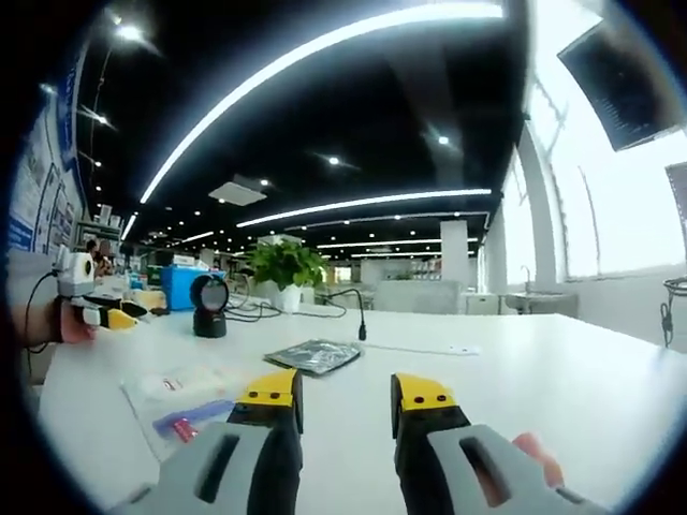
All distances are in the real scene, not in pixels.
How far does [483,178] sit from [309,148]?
2.856m

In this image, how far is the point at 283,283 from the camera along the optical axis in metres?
0.906

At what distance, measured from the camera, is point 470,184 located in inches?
135.97

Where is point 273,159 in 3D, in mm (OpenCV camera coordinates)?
(-1319, -1682, 3156)

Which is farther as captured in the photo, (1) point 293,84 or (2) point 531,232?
(2) point 531,232

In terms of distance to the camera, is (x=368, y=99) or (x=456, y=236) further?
(x=456, y=236)

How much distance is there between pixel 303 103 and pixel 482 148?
2443mm

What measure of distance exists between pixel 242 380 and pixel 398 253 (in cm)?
502.2

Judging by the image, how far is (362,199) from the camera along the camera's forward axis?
424.0cm

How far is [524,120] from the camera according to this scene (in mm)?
1537

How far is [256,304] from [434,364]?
0.929 m

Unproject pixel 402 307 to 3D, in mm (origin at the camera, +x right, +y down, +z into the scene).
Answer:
(231, 213, 1130)

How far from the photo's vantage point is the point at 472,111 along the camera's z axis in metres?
1.949

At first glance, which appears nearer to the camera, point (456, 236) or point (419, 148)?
point (419, 148)

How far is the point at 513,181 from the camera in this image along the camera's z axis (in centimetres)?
266.3

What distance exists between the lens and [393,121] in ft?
7.811

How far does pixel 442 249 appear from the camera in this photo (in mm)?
4993

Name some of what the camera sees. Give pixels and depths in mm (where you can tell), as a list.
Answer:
- black barcode scanner (209, 306): 408 mm
- blue bin (177, 290): 585 mm
- darker glossy packet (313, 355): 359 mm
- white table (558, 376)
- potted plant (284, 277): 902 mm
